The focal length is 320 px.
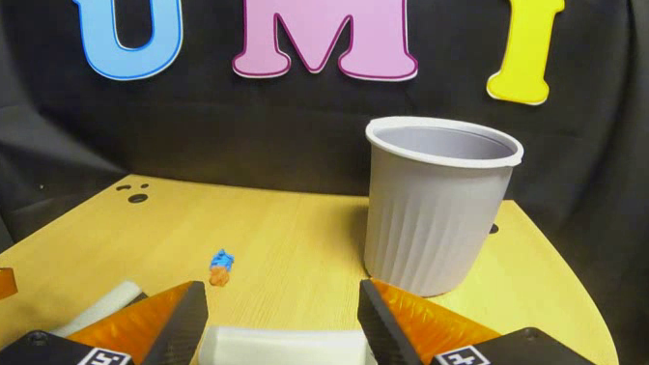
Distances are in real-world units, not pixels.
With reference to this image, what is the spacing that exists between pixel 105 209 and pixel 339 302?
566 mm

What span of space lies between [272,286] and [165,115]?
19.00 inches

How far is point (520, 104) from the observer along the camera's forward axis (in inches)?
21.77

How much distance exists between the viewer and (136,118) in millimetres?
621

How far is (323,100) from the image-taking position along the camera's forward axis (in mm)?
590

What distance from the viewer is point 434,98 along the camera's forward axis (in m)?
0.572

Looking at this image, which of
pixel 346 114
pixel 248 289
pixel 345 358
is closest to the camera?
pixel 345 358

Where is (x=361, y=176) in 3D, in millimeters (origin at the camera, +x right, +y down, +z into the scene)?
(84, -15, 687)

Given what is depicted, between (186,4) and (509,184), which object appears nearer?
(186,4)

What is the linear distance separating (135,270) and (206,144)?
0.359 meters

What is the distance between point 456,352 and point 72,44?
891mm

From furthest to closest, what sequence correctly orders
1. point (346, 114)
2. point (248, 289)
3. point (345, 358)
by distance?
point (346, 114) > point (248, 289) > point (345, 358)

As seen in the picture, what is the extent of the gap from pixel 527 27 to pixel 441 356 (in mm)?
677

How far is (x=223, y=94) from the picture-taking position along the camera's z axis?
1.932ft

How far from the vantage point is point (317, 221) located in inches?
24.87

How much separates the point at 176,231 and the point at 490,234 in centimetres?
64.4

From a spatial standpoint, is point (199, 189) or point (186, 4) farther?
point (199, 189)

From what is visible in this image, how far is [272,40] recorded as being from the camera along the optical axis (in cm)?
52.2

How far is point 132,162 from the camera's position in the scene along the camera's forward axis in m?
0.697

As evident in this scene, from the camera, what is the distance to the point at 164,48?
0.524 m

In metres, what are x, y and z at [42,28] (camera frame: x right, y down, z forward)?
(-0.736, -0.448, 0.455)

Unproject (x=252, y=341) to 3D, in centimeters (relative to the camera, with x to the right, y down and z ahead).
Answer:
(-8.0, 22.5, 32.8)

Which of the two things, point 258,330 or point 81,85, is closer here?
point 258,330
